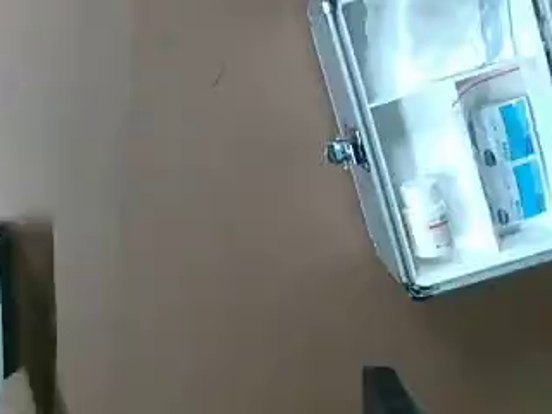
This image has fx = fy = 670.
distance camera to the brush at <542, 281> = can't see any brush
camera range to the small white bottle = 52.7cm
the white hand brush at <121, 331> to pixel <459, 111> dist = not in this picture
